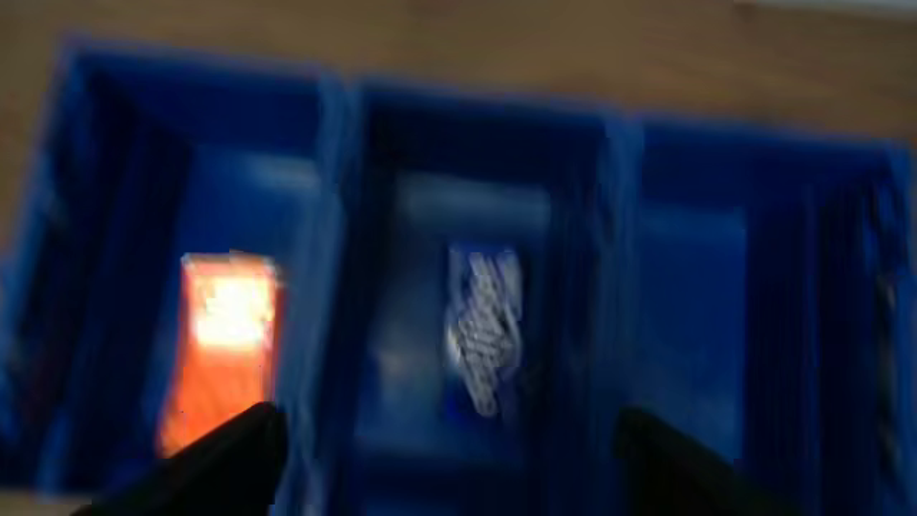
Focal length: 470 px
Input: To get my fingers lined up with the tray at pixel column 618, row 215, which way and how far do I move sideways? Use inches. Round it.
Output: right by 2 in
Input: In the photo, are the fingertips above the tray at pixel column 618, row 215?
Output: no
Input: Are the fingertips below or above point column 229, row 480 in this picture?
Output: above
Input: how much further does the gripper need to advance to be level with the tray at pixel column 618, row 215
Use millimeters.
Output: 87 mm
